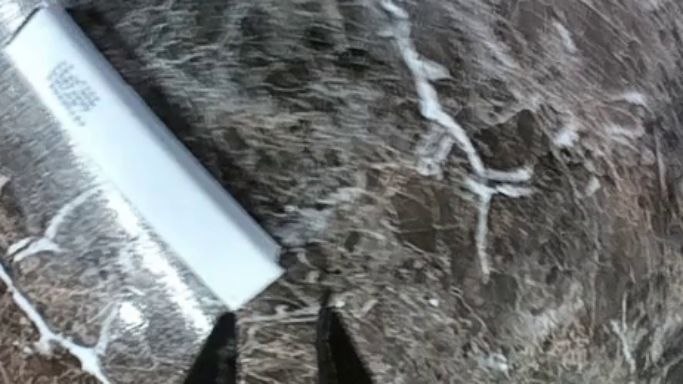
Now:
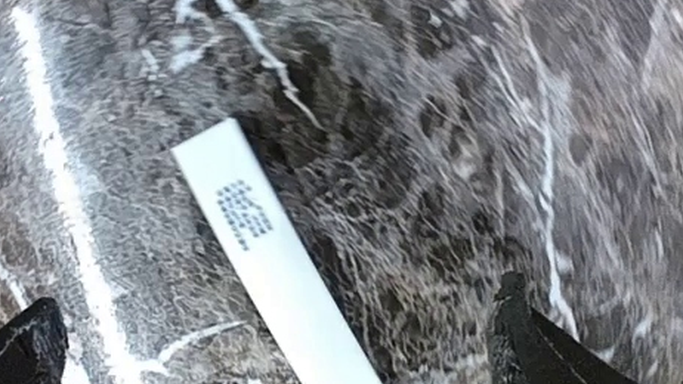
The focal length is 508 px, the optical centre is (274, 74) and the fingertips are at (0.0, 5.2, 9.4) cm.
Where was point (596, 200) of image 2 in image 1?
out of view
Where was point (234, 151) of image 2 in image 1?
[52, 34]
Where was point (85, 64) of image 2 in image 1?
out of view
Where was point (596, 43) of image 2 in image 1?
out of view
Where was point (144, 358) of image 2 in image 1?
[36, 238]
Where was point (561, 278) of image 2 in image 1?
[436, 89]
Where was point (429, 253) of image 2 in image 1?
[265, 82]
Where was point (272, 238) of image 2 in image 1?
[101, 108]
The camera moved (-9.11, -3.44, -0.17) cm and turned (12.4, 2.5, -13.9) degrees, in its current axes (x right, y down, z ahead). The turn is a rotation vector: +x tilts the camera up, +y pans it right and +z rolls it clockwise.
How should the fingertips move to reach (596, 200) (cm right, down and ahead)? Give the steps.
In image 1: out of view, so can't triangulate
Estimated depth ≈ 22.0 cm
Right of the camera ≈ 16.6 cm
Down from the camera ≈ 6.5 cm
Offset = (right, down, depth) − fingertips = (16.6, 6.5, 22.0) − (0.0, 5.2, 9.4) = (16.6, 1.3, 12.6) cm
Between the fingers? no
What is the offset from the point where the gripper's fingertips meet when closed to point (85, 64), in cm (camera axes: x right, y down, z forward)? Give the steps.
In image 1: out of view, so can't triangulate
Estimated depth ≈ 23.4 cm
Right of the camera ≈ -9.2 cm
Down from the camera ≈ -0.5 cm
Offset = (right, down, depth) − fingertips = (-9.2, -0.5, 23.4) − (0.0, 5.2, 9.4) = (-9.2, -5.7, 14.0) cm
Between the fingers? no
